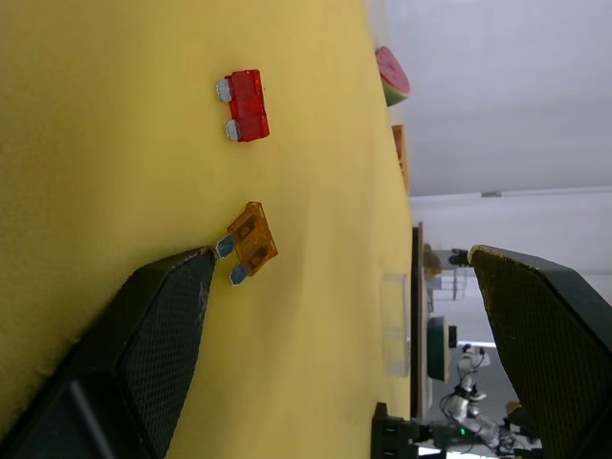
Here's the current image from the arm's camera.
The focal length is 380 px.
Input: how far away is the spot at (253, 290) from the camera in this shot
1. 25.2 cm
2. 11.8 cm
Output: 2
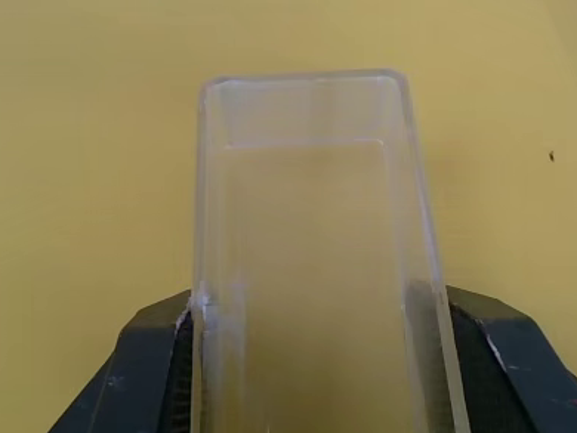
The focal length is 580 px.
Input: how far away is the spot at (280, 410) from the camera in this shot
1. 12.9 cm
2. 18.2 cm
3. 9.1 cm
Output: 3
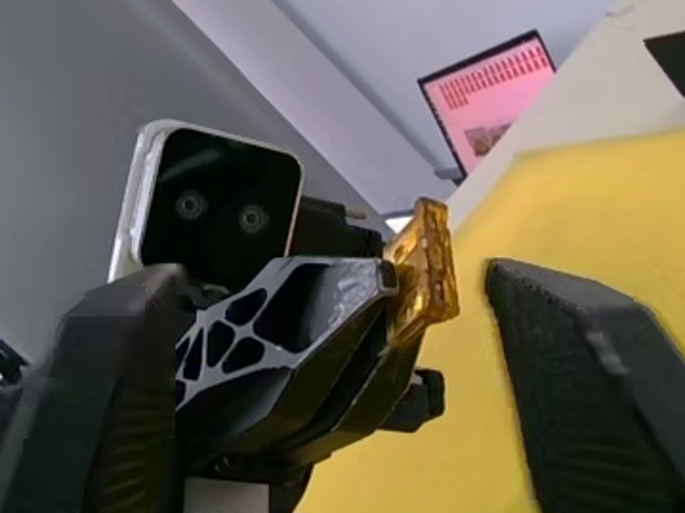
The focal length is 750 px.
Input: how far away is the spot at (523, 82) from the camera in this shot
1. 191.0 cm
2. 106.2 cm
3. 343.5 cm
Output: 2
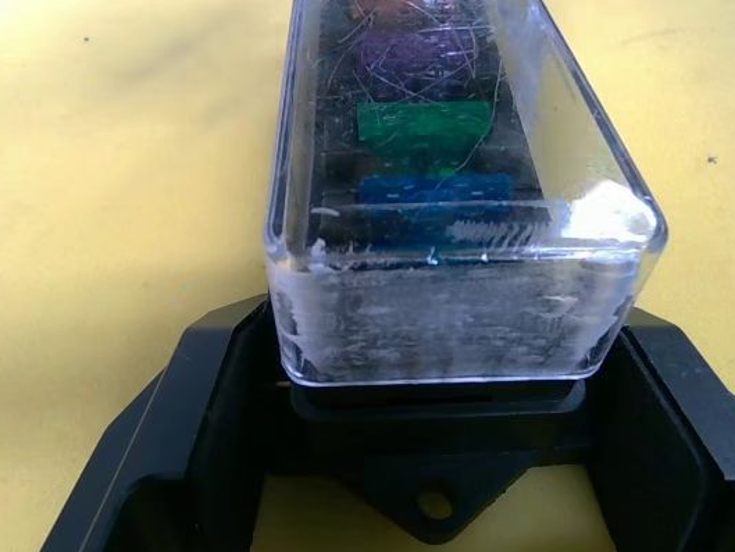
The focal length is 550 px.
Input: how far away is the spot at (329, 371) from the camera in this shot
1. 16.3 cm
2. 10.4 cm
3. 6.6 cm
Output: 3
